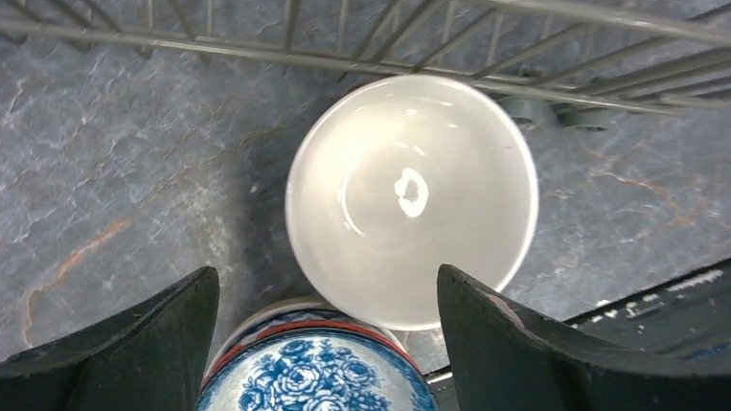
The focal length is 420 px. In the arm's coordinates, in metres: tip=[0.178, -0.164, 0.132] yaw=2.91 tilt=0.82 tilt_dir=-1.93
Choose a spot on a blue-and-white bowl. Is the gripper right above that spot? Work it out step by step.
Blue-and-white bowl: at (317, 397)
Spot straight below the gripper: (315, 260)
Gap right in the image: about 0.004 m
Gap up in the image: about -0.082 m
Image right, in the arm's axes = (cos(yaw), sin(yaw)) = (cos(2.91), sin(2.91)) = (-0.973, 0.230)
Image up, in the arm's axes = (-sin(yaw), cos(yaw)) = (-0.230, -0.973)
Move = gap right * image right + gap up * image up = 0.004 * (-0.973, 0.230) + (-0.082) * (-0.230, -0.973) = (0.015, 0.081) m
Target = tip + move = (0.178, -0.164) + (0.015, 0.081) = (0.193, -0.083) m
Length of the move = sqrt(0.015^2 + 0.081^2) = 0.082 m
Lined up (within 0.02 m)? 0.082 >= 0.02, so no
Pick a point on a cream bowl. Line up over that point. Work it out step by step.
Cream bowl: at (412, 198)
Spot straight below the gripper: (315, 260)
Gap right in the image: about 0.061 m
Gap up in the image: about 0.027 m
Image right, in the arm's axes = (cos(yaw), sin(yaw)) = (cos(2.91), sin(2.91)) = (-0.973, 0.230)
Image up, in the arm's axes = (-sin(yaw), cos(yaw)) = (-0.230, -0.973)
Move = gap right * image right + gap up * image up = 0.061 * (-0.973, 0.230) + 0.027 * (-0.230, -0.973) = (-0.066, -0.012) m
Target = tip + move = (0.178, -0.164) + (-0.066, -0.012) = (0.112, -0.176) m
Length of the move = sqrt((-0.066)^2 + (-0.012)^2) = 0.067 m
Lined up already (within 0.02 m)? 0.067 >= 0.02, so no
